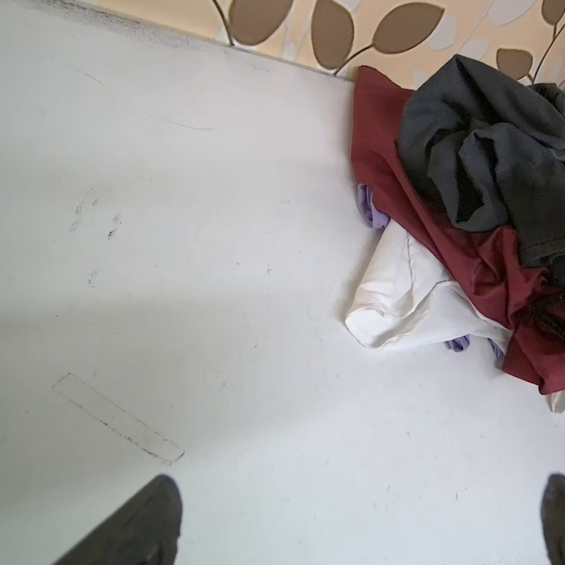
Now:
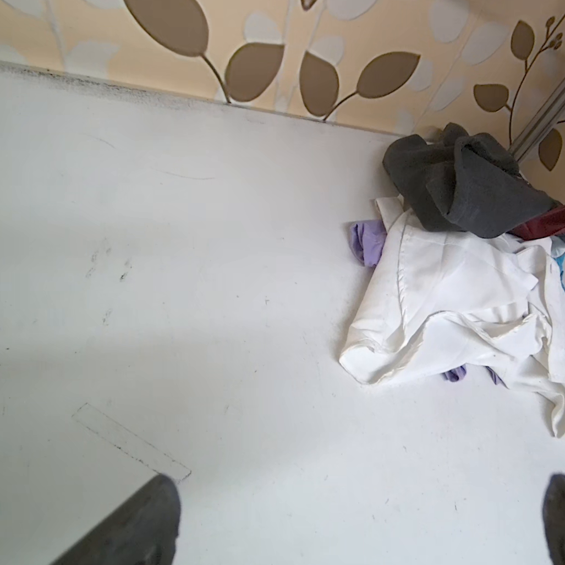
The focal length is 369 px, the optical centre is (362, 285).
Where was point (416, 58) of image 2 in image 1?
[439, 11]
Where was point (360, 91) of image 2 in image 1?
[376, 44]
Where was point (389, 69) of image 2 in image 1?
[410, 21]
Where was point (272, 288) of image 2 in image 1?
[274, 256]
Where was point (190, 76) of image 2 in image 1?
[190, 10]
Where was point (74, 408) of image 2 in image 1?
[55, 378]
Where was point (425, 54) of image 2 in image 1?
[450, 8]
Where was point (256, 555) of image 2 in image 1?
[252, 542]
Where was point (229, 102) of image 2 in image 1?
[232, 44]
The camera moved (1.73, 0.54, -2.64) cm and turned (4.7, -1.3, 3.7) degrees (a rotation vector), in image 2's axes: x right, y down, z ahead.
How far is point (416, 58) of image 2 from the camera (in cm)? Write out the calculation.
In image 1: (439, 11)
Lens distortion: small, but non-square pixels can throw off triangulation
Estimated depth ≈ 59.8 cm
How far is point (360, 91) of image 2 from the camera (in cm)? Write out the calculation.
In image 1: (376, 44)
Lens distortion: small, but non-square pixels can throw off triangulation
Estimated depth ≈ 60.7 cm
